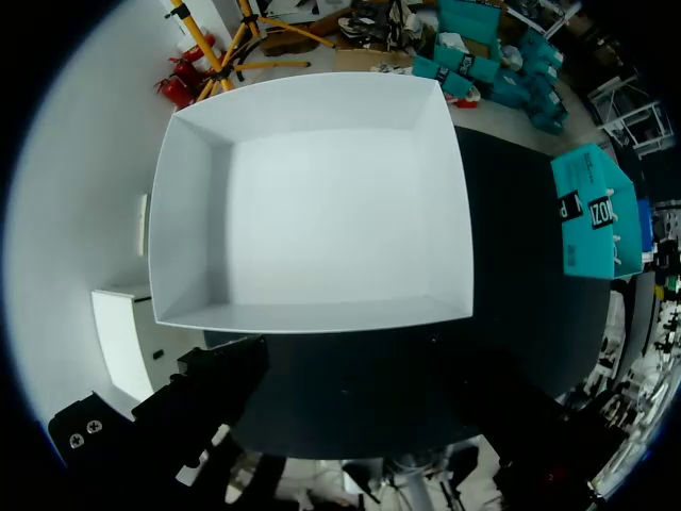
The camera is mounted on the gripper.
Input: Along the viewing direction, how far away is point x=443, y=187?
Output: 256 mm.
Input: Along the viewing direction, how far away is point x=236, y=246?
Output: 343 mm.
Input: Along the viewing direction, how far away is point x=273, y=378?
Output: 347 mm.
